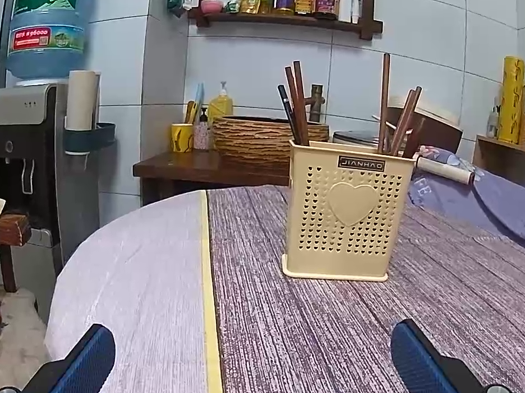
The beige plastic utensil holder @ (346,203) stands 148 millimetres high.
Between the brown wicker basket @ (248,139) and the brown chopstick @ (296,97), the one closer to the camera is the brown chopstick.
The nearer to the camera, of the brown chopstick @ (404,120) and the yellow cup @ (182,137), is the brown chopstick.
